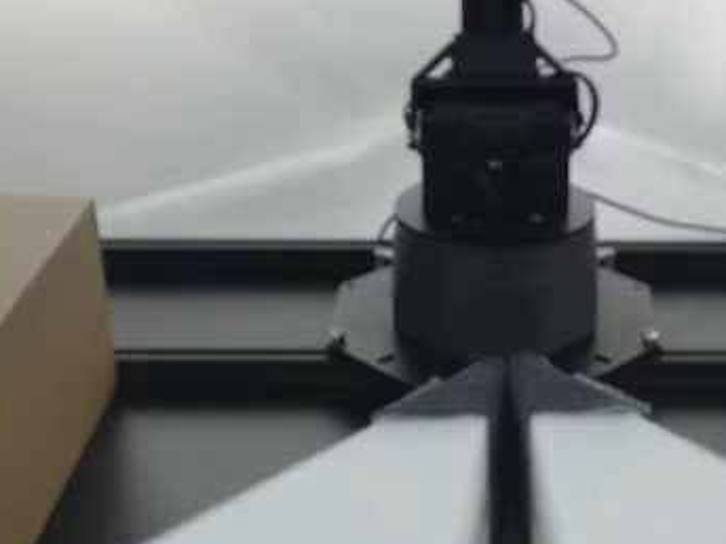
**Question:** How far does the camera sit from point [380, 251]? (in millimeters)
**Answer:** 934

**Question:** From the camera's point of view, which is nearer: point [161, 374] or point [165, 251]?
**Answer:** point [161, 374]

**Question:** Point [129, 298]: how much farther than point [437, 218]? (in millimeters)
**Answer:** 160

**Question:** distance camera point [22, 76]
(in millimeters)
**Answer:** 985

